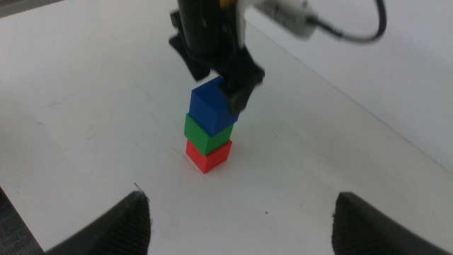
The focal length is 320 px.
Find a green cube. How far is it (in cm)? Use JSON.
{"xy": [207, 142], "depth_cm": 44.6}
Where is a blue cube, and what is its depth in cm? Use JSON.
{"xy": [208, 110], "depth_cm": 40.7}
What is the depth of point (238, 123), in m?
0.588
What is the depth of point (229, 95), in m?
0.342
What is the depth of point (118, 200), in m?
0.458
